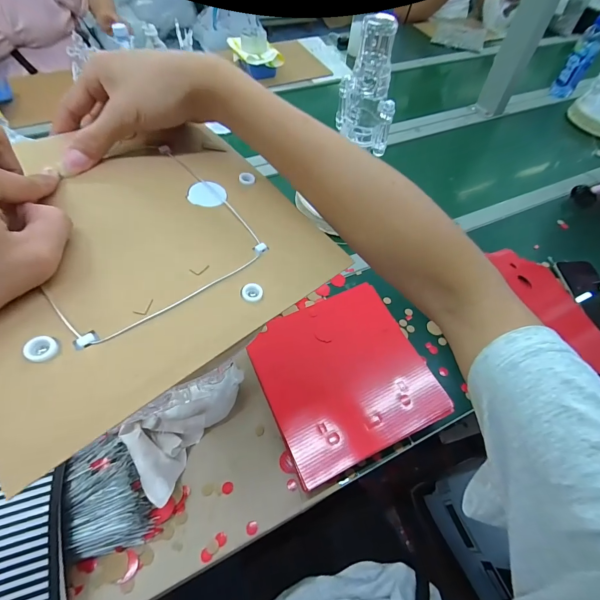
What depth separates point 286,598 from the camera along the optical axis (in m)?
0.45

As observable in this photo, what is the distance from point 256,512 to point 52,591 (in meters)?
0.21

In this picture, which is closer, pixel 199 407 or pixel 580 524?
pixel 580 524

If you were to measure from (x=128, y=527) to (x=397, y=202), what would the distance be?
44.1 centimetres

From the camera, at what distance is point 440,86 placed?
1.67 metres

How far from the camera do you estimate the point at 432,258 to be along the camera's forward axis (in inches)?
8.64

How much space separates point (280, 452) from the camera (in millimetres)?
454

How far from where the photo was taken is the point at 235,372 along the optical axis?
0.48m

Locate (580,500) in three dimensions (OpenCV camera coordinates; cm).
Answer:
(14.3, 10.2, 16.5)

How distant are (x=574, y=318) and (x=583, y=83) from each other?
3.413 ft

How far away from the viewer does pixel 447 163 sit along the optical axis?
3.690ft

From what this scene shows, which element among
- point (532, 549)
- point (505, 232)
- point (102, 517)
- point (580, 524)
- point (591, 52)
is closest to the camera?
point (580, 524)

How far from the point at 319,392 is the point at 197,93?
1.206 feet

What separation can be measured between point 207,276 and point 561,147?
146.4cm

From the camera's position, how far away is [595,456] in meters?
0.16

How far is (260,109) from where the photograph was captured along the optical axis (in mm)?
226

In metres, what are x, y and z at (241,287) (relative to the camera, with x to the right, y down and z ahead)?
(-0.037, -0.008, 0.209)

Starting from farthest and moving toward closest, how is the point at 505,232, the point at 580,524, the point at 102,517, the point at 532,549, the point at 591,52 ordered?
the point at 591,52 > the point at 505,232 > the point at 102,517 > the point at 532,549 > the point at 580,524

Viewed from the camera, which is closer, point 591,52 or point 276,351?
point 276,351

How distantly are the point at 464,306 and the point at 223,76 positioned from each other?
22.4 cm

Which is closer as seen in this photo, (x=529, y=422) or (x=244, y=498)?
(x=529, y=422)

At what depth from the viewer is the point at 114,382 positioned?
168 millimetres

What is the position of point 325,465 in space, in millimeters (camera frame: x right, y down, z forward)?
(31, 199, 398)
